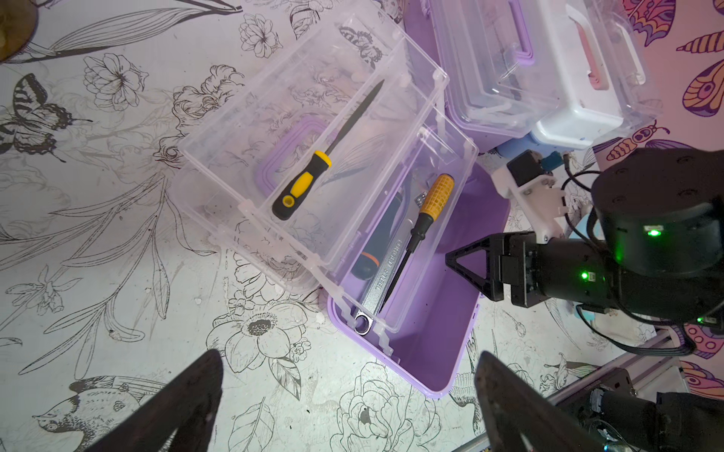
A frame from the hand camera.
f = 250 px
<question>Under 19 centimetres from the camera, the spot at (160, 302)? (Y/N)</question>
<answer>N</answer>
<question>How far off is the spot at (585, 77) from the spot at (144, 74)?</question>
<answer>Estimated: 60.5 centimetres.</answer>
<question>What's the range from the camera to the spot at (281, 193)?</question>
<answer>About 20.7 centimetres from the camera.</answer>
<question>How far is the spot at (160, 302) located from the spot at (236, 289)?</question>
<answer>I'd say 6.6 centimetres.</answer>
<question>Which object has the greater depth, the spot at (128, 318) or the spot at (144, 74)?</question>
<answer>The more distant is the spot at (144, 74).</answer>
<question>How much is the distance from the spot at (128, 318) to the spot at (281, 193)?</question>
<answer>Somewhere around 18.3 centimetres.</answer>
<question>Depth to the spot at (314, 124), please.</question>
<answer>Close to 34.4 centimetres.</answer>
